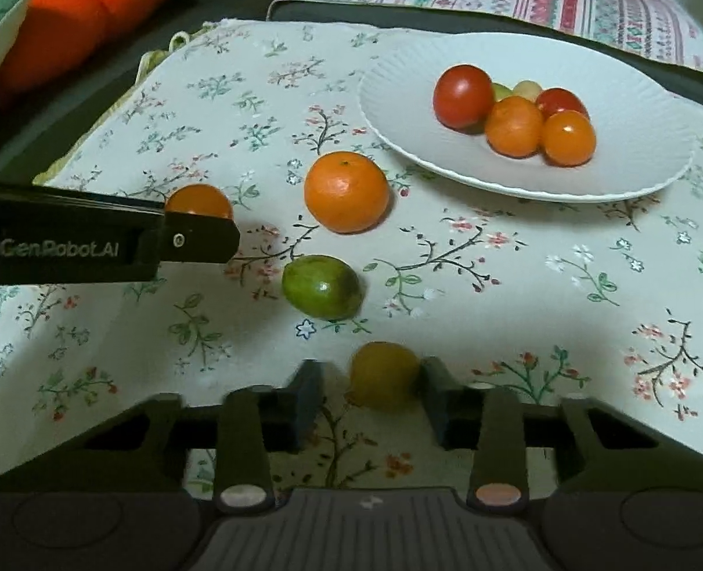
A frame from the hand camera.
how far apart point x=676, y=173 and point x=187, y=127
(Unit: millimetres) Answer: 338 millimetres
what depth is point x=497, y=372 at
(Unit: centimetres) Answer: 16.0 centimetres
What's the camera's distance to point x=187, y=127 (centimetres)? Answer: 31.6 centimetres
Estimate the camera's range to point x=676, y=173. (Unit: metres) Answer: 0.160 metres
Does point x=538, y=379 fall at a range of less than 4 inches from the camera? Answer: no
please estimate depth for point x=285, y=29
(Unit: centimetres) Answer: 38.2 centimetres
